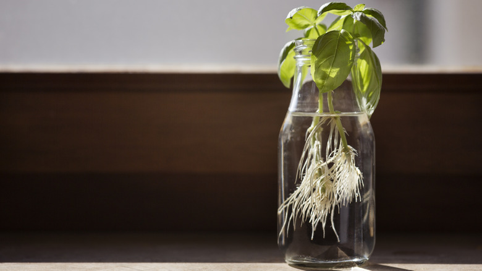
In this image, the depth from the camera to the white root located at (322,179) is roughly 517 mm.
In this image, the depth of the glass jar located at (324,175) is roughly 515 mm.
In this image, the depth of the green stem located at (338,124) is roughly 519 mm.
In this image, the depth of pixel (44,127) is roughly 683 mm.
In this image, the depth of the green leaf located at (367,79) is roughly 526 mm.
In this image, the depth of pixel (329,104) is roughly 524 mm.
